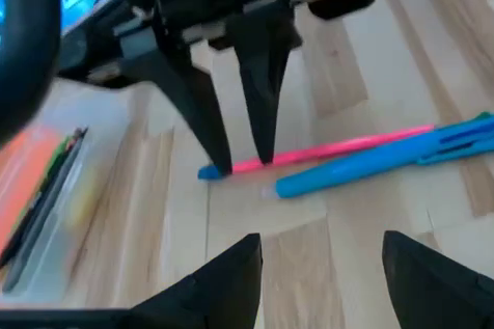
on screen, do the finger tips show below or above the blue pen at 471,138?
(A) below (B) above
A

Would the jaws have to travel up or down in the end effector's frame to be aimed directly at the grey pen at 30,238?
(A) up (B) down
B

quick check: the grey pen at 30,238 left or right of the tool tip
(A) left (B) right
A

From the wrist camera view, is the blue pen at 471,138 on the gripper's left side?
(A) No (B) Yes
A

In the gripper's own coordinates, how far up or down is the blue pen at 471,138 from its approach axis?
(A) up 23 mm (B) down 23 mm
A

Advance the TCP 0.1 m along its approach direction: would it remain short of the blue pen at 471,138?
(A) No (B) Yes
A

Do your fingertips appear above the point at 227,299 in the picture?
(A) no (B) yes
B

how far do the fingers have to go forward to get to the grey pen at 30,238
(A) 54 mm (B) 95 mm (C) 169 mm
C

